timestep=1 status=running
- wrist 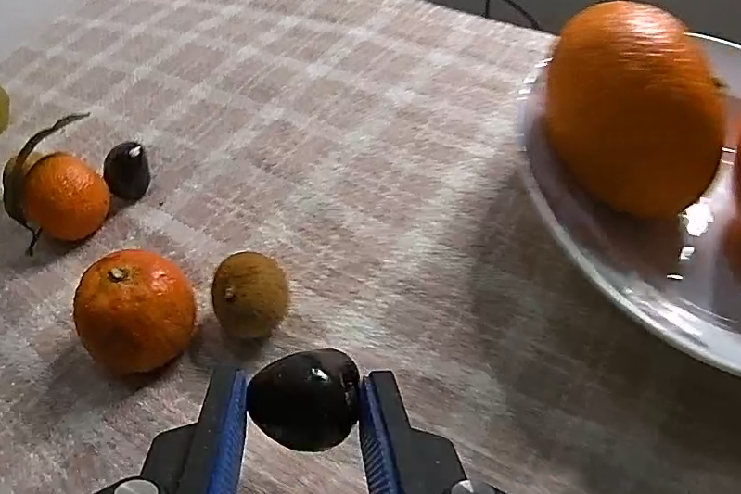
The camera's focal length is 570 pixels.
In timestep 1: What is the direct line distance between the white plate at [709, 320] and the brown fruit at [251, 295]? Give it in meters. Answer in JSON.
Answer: {"value_m": 0.142}
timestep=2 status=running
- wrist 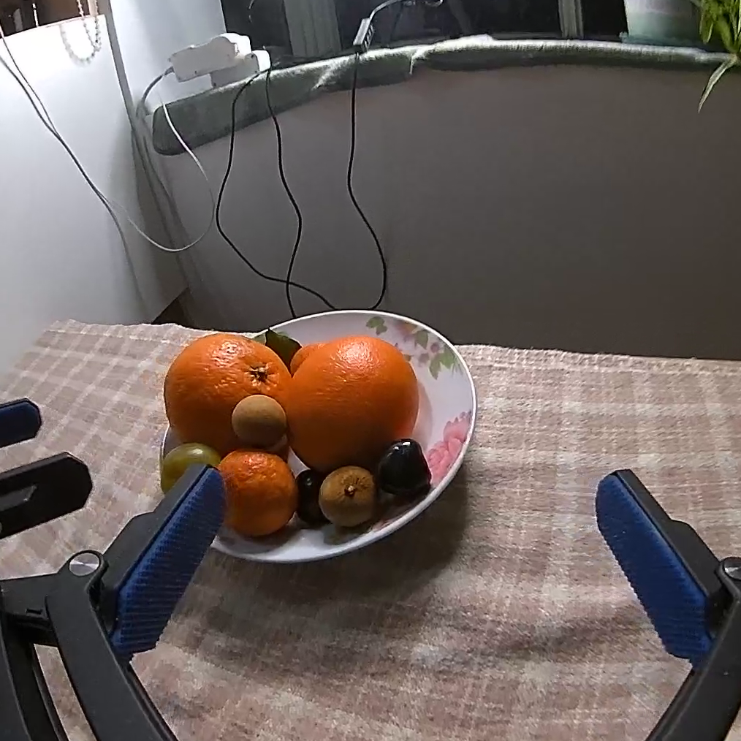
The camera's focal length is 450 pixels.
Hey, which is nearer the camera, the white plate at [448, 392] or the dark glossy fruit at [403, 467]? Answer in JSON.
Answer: {"value": "dark glossy fruit"}
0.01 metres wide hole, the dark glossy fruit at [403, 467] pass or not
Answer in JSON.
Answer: {"value": false}
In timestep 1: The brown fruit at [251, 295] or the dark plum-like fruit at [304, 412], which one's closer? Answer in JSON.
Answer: {"value": "dark plum-like fruit"}
